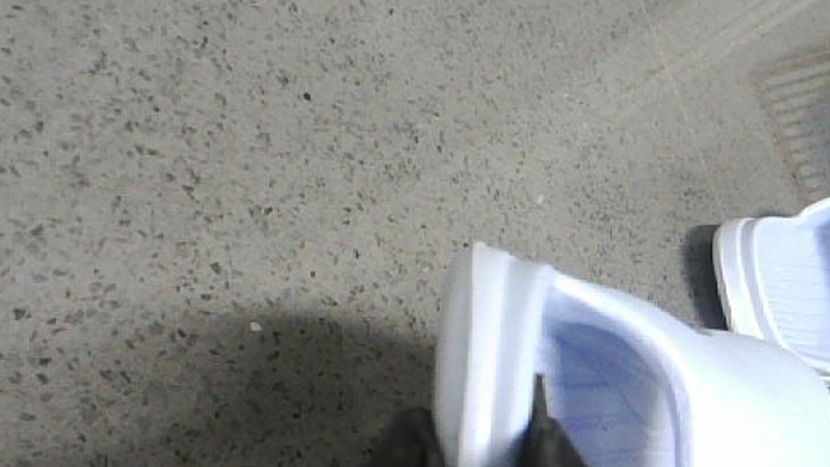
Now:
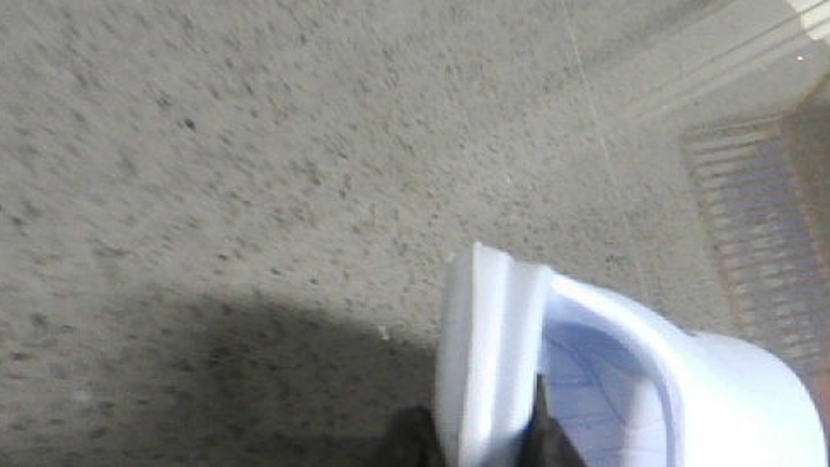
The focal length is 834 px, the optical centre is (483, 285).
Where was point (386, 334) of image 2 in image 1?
hidden
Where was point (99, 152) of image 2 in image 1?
[232, 126]
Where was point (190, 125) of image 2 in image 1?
[302, 96]
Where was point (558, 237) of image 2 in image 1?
[637, 175]
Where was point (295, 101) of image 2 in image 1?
[387, 67]
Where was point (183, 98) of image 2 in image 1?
[293, 73]
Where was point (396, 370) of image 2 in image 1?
hidden
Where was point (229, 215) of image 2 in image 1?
[343, 173]
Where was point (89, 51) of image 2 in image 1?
[213, 39]
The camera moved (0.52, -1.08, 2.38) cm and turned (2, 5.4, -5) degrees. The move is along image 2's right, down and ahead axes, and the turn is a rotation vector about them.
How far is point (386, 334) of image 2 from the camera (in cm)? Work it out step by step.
Match in image 1: hidden, so can't triangulate
Depth by eye ≈ 25.9 cm
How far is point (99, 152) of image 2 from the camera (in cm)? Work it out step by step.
Match in image 1: (232, 126)
Lens distortion: small
Without the rotation = (232, 126) rotated by (-2, -5.4, 5) degrees = (160, 126)
Shift in x = 160 - 99 = 61 px
Pixels from centre = 160 - 483 = -323 px
Depth = (focal length * move right - pixels from centre * move ahead) / shift = (834 * 0.52 - (-323) * 2.38) / 61 = (433.68 - (-768.74)) / 61 = 1202.42 / 61 = 19.7 cm
